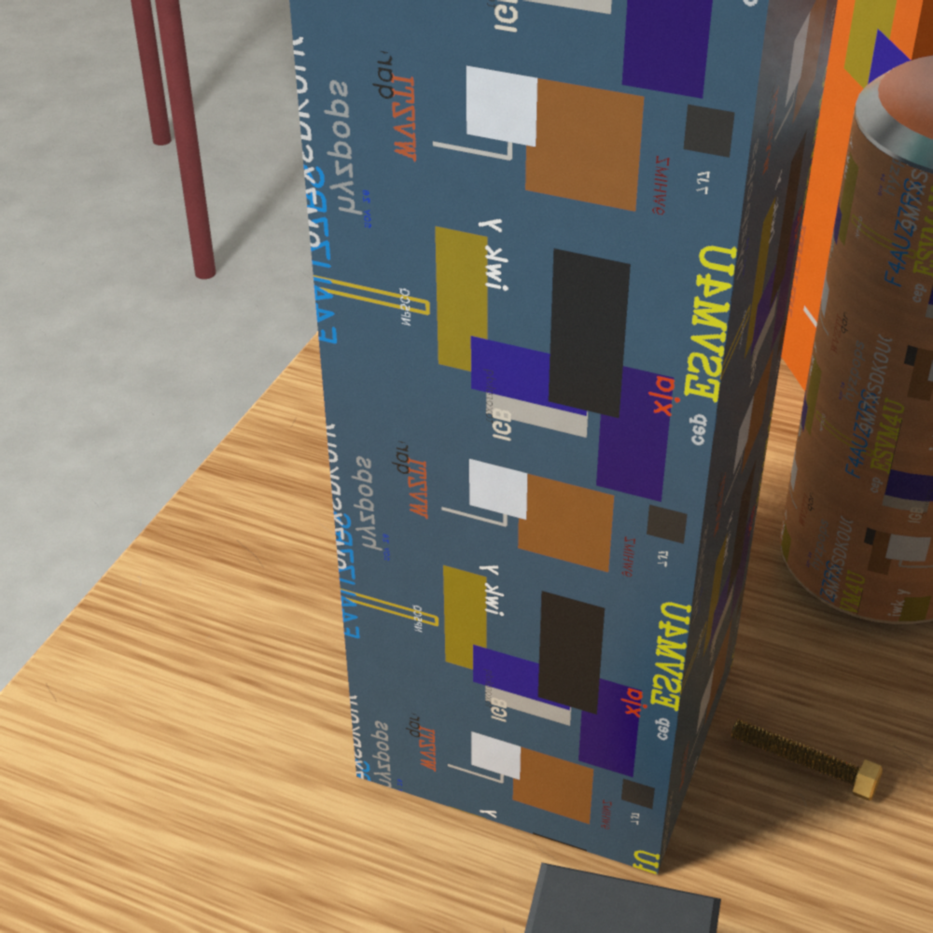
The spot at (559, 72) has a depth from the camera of 21.9 cm.
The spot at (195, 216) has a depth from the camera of 193.5 cm.
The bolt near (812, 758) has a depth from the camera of 34.8 cm.
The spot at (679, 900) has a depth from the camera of 28.5 cm.
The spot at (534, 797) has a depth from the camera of 32.9 cm.
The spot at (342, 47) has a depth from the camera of 23.0 cm.
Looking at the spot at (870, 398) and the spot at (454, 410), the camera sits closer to the spot at (454, 410).
